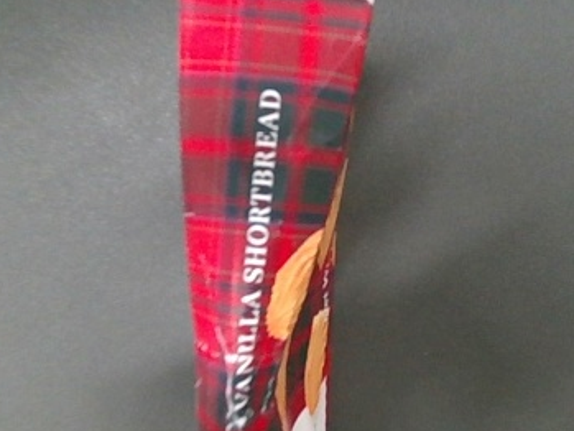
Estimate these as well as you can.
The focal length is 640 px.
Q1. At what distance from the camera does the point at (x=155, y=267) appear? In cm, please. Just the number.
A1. 24.1

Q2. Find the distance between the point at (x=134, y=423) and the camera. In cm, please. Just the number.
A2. 24.7

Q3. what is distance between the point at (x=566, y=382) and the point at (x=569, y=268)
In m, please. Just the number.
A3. 0.047

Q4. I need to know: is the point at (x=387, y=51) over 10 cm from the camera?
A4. Yes

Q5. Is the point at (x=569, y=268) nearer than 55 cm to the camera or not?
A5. Yes

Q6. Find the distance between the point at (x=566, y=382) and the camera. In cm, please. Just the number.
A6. 25.1

